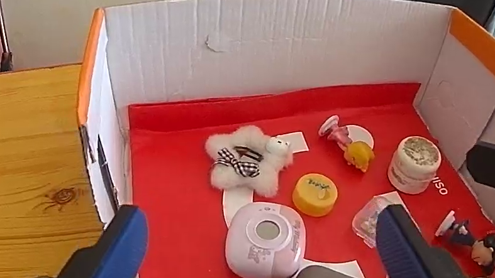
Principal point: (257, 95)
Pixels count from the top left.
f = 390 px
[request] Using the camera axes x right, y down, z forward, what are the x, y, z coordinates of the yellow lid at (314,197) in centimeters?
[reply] (3.6, 5.9, 25.5)
